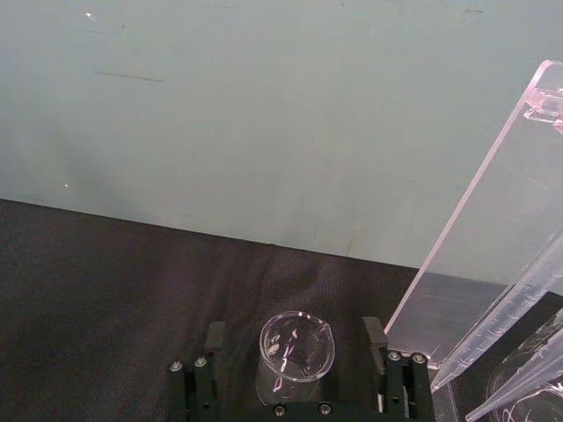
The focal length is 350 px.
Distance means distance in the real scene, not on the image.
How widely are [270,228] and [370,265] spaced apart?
523 millimetres

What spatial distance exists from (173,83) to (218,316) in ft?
1.56

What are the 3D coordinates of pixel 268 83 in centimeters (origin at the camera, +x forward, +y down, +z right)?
(57.0, -21.1, -1.9)

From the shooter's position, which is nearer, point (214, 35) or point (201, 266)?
point (201, 266)

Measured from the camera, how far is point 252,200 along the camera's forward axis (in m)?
0.75

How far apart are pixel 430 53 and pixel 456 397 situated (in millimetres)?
466

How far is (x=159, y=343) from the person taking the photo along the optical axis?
0.22 metres

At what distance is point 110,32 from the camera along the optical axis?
54.3 centimetres

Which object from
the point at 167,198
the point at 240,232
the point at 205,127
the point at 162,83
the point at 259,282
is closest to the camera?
the point at 259,282

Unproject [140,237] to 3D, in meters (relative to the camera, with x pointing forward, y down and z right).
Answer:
(0.281, 0.021, -0.114)

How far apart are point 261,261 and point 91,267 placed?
12.7cm

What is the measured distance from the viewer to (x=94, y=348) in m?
0.21

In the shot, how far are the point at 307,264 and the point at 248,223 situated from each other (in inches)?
20.76

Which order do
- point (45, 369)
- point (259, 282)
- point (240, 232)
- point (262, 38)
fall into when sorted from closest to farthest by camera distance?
point (45, 369), point (259, 282), point (262, 38), point (240, 232)

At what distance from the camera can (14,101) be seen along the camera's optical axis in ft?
2.11

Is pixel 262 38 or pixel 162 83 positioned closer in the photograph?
pixel 262 38

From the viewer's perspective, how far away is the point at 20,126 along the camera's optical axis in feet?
2.22

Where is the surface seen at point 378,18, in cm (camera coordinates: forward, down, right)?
(48.4, -27.3, 13.9)

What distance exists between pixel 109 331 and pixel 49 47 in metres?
0.57

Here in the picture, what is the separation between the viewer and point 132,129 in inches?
25.80

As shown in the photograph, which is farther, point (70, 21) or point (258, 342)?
point (70, 21)

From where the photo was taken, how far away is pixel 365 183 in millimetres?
682

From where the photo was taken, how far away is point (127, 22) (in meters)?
0.53
